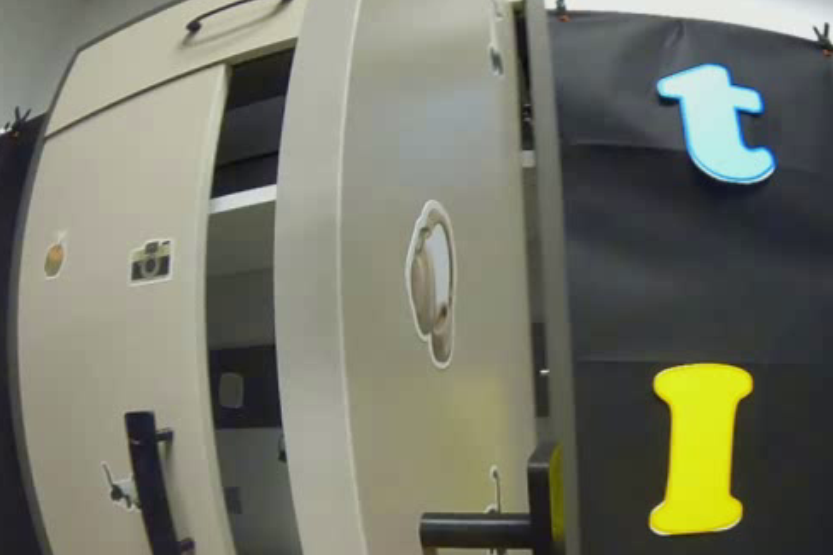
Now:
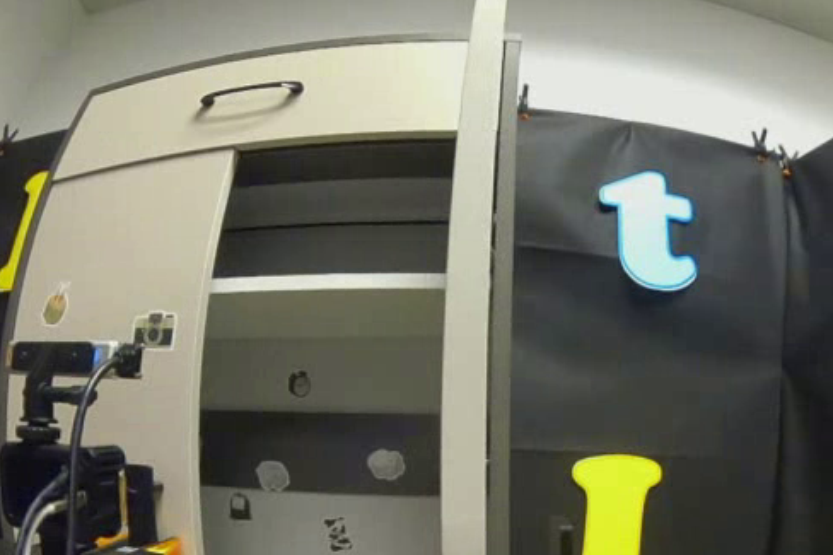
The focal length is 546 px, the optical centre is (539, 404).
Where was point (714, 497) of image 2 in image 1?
[810, 410]
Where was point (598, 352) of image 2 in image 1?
[677, 251]
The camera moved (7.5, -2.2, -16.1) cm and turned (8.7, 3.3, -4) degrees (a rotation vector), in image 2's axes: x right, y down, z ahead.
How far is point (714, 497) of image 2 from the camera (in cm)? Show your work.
In image 1: (810, 410)
Lens distortion: too large to triangulate
Estimated depth: about 105.1 cm
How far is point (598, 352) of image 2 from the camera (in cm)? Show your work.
In image 1: (677, 251)
Lens distortion: too large to triangulate
Estimated depth: about 102.5 cm
